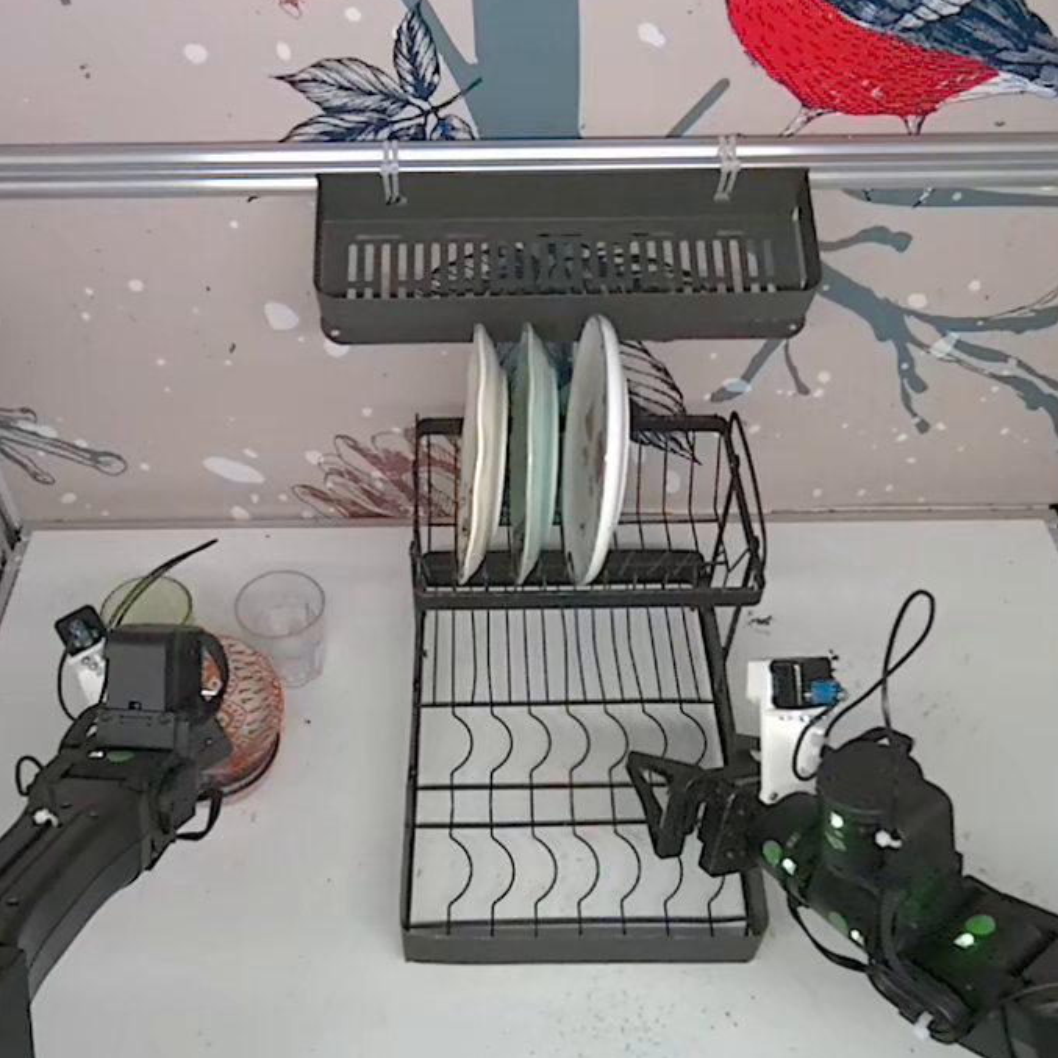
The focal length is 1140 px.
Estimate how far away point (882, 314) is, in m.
1.098
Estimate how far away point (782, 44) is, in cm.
91.1
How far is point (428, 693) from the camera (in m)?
1.060
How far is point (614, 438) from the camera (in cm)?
77.6
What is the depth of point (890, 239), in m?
1.035
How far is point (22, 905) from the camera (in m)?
0.523
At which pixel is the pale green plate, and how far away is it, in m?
(533, 414), 0.780 m
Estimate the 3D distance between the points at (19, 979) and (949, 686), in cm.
89.4
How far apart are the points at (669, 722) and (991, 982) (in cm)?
47.5
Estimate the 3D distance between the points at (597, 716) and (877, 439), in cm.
45.1
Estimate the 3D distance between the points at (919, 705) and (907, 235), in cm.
43.5
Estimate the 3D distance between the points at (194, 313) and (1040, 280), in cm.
80.0
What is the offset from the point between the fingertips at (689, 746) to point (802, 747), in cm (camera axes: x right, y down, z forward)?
4.4, -1.4, -13.2
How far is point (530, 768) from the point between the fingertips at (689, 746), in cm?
22.2
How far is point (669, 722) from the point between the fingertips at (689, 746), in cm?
22.3
